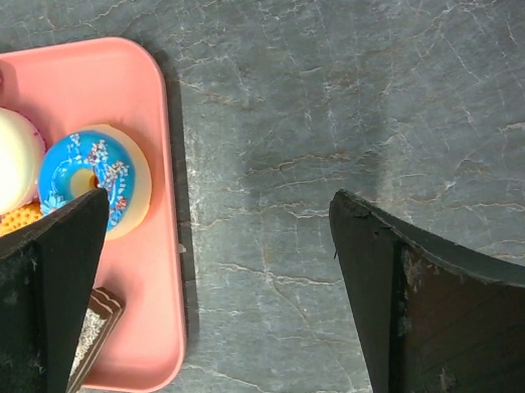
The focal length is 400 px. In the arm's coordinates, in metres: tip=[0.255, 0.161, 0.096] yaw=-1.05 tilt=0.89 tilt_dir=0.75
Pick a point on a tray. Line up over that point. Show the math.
Tray: at (68, 86)
Spot straight below the gripper: (256, 179)
Gap right in the picture ≈ -0.121 m
Gap up in the picture ≈ 0.058 m
Picture right, in the arm's axes = (cos(yaw), sin(yaw)) = (cos(-1.05), sin(-1.05)) = (0.498, -0.867)
Picture up, in the arm's axes = (-sin(yaw), cos(yaw)) = (0.867, 0.498)
Move = gap right · picture right + gap up · picture up = -0.121 · (0.498, -0.867) + 0.058 · (0.867, 0.498) = (-0.010, 0.134) m
Goal = tip + move = (0.255, 0.161) + (-0.010, 0.134) = (0.245, 0.295) m
Distance to move = √((-0.010)² + 0.134²) = 0.134 m
Lined up before moving (within 0.02 m)? 0.134 ≥ 0.02, so no
